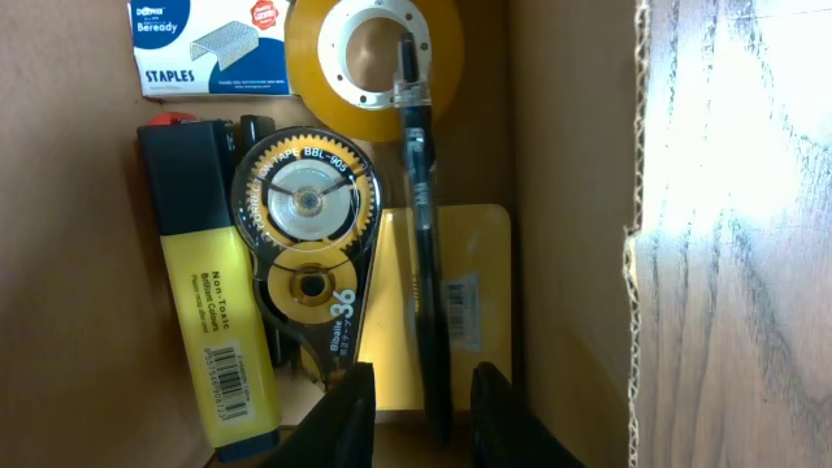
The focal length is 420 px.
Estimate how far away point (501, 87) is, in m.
0.14
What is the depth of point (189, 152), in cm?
12.9
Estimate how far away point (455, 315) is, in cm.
15.0
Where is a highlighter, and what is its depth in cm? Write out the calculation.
Position in the image: (186, 150)
Edges: (173, 297), (250, 279)
Size in the image = √((250 - 173)² + (297 - 279)²) = 79 px
True size ≈ 2.5 cm
Distance from the camera = focal length · true size / size in the image = 420 · 2.5 / 79 = 13.3 cm
